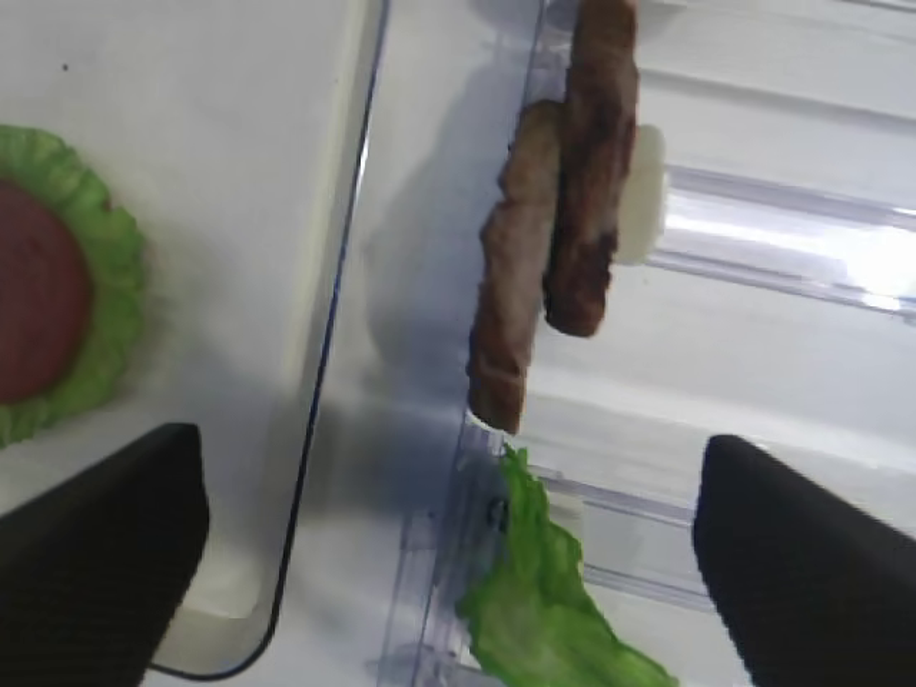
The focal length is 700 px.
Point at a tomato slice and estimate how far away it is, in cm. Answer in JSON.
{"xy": [36, 285], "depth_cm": 24.1}
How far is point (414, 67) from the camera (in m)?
0.254
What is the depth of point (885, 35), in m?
0.236
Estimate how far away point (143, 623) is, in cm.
10.1
